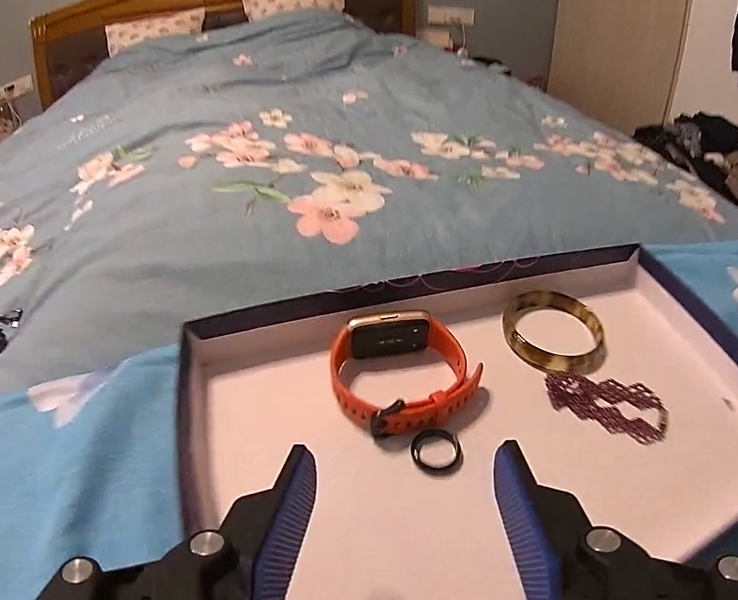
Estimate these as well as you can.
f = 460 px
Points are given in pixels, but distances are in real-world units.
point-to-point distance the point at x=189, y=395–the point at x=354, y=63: 1.519m
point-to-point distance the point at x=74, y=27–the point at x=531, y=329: 2.249m
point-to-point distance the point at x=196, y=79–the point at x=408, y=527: 1.251m
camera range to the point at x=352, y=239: 0.448m
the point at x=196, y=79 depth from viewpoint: 1.087m
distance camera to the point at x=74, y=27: 1.467m
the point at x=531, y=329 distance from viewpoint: 0.259m
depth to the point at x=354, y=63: 1.447m
